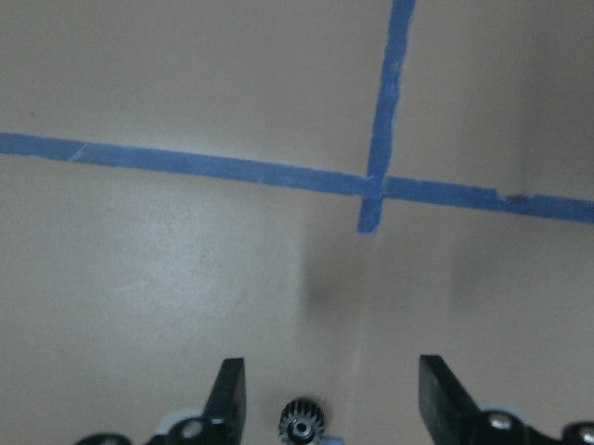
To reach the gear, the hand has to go left.
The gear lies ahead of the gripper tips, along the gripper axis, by 42 millimeters.
